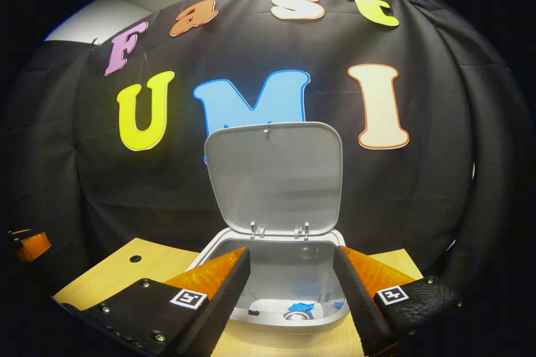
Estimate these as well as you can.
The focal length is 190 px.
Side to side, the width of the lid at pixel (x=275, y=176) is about 19.6 cm.
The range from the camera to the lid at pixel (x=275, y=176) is 25.8 cm.
